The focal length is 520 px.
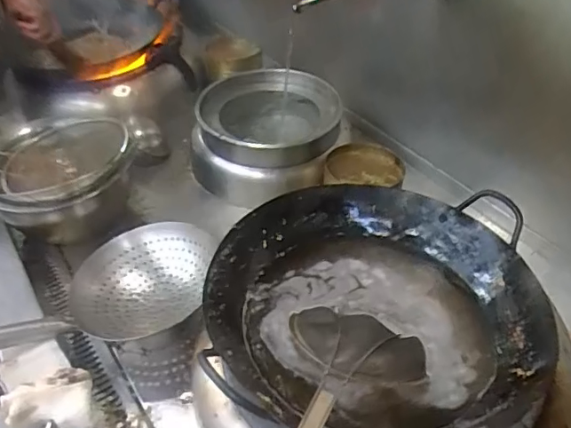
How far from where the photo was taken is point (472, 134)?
1.252 meters

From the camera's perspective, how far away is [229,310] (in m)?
0.708

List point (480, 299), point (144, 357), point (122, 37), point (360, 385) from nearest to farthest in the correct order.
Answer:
point (360, 385) < point (480, 299) < point (144, 357) < point (122, 37)

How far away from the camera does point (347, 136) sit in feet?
3.847

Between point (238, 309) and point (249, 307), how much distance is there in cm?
2.0

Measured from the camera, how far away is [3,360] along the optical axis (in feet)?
2.477

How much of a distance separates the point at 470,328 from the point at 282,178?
518 millimetres

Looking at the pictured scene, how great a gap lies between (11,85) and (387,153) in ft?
3.330

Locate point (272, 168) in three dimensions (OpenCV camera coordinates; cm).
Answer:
(-2.7, -9.4, 108.0)

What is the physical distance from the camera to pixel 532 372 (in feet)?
2.033

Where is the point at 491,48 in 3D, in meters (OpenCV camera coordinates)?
(0.409, -0.329, 1.041)

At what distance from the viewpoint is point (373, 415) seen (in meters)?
0.628

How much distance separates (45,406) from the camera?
65.8 cm

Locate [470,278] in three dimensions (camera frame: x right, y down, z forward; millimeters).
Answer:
(271, 94, 771)

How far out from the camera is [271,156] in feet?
3.439

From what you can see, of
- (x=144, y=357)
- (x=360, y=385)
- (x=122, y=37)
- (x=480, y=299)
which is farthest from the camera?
(x=122, y=37)

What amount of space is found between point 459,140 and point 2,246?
40.29 inches

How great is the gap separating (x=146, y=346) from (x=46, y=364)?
149mm

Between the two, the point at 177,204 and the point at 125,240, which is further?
the point at 177,204

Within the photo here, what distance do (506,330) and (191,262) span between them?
520 millimetres

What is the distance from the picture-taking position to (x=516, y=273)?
0.739 m

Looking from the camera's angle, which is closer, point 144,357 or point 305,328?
point 305,328

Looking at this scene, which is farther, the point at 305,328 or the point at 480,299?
the point at 480,299
